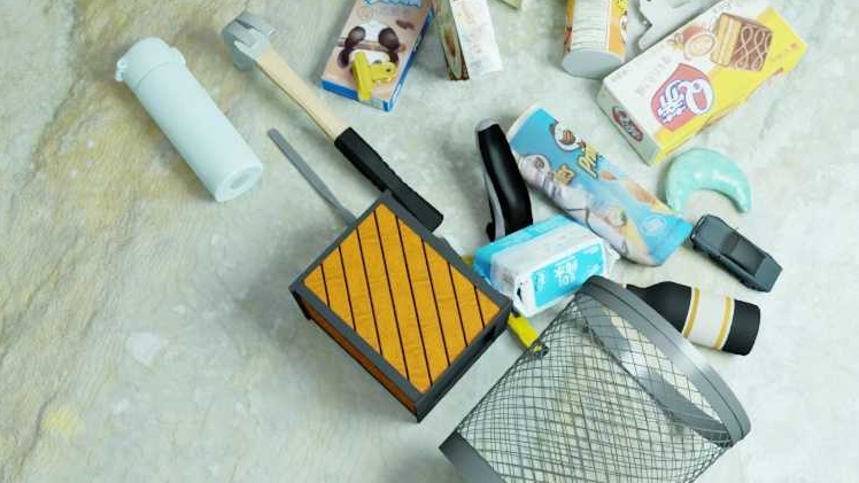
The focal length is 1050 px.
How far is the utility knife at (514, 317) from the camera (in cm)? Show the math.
Opposite edges: (447, 234), (533, 343)
Actual size across the view: about 15.3 cm
Size in the image = sqrt((533 - 447)^2 + (343 - 234)^2) = 139 px
Distance from the camera = focal length * actual size / size in the image = 1050 * 15.3 / 139 = 115.6 cm
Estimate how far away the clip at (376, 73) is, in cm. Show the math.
Opposite edges: (362, 51), (362, 101)
Actual size across the view: about 5.8 cm
Size in the image = 101 - 51 = 50 px
Distance from the camera = focal length * actual size / size in the image = 1050 * 5.8 / 50 = 121.8 cm
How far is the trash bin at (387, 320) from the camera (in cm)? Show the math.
Opposite edges: (337, 238), (471, 365)
Actual size across the view: about 19.3 cm
Size in the image = sqrt((471 - 337)^2 + (365 - 238)^2) = 185 px
Distance from the camera = focal length * actual size / size in the image = 1050 * 19.3 / 185 = 109.5 cm
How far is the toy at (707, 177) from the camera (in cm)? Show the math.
Opposite edges: (663, 185), (749, 186)
Actual size across the view: about 9.9 cm
Size in the image = sqrt((749 - 663)^2 + (186 - 185)^2) = 86 px
Distance from the camera = focal length * actual size / size in the image = 1050 * 9.9 / 86 = 120.9 cm
